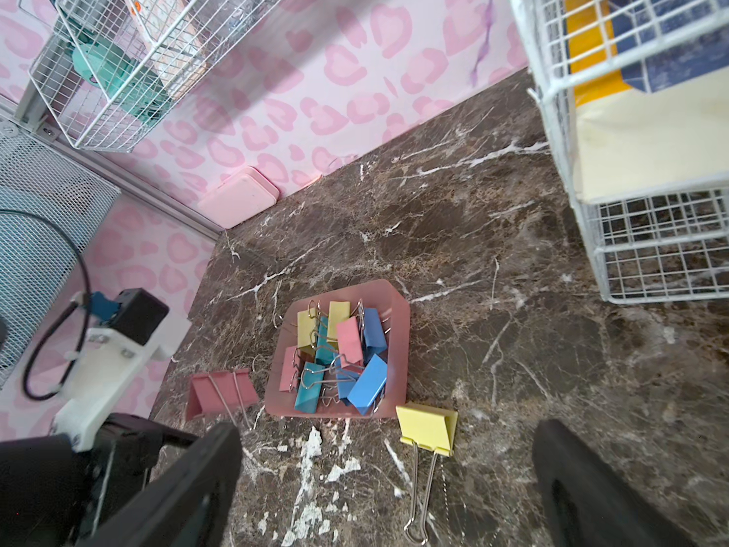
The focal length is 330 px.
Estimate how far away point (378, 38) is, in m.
0.461
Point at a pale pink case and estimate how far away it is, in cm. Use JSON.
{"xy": [246, 193], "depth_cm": 70.3}
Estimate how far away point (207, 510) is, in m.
0.081
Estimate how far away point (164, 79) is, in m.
0.398
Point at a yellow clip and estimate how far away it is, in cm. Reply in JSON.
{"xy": [427, 425], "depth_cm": 28.6}
